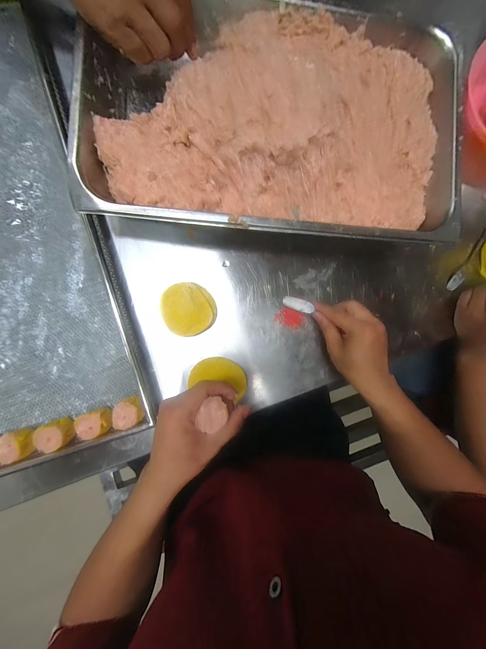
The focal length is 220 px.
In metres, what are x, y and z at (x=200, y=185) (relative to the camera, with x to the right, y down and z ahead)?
(-0.058, -0.189, 0.305)

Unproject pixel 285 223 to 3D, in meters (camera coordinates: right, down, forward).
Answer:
(0.056, -0.131, 0.293)

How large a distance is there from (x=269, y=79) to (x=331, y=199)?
16.8cm

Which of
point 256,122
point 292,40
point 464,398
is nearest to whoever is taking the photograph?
point 256,122

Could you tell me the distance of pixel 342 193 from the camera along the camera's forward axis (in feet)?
1.09

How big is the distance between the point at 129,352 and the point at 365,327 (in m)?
0.32

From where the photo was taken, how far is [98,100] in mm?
297

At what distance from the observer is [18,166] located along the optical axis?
31.4cm

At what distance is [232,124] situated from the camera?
283 mm

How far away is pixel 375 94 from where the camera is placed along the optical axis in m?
0.34

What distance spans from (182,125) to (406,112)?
33.6cm

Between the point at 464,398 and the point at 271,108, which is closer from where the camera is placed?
the point at 271,108

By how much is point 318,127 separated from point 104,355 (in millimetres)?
423

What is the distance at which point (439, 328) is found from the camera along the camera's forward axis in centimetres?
39.6

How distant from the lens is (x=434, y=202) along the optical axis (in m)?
0.35

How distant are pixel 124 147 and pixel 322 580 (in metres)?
0.71

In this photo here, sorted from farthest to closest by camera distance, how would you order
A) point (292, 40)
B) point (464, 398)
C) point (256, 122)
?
point (464, 398) > point (292, 40) > point (256, 122)

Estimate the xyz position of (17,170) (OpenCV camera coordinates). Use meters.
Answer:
(-0.315, -0.215, 0.314)

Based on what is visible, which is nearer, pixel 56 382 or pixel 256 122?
pixel 256 122

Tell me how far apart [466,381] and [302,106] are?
49.0cm

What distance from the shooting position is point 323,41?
0.32 meters

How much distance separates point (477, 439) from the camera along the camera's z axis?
363mm

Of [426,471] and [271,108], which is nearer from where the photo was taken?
[271,108]
